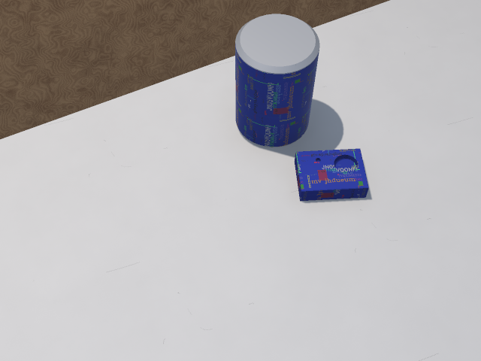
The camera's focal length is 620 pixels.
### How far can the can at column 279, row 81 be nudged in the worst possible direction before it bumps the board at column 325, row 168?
0.02 m

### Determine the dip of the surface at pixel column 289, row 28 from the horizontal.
0 degrees

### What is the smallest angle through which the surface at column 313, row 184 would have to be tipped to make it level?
0 degrees

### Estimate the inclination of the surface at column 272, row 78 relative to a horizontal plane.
90 degrees

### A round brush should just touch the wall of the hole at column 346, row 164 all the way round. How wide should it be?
0.02 m

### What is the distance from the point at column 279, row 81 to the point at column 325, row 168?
0.10 m

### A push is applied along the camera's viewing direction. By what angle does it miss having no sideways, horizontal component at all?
35 degrees

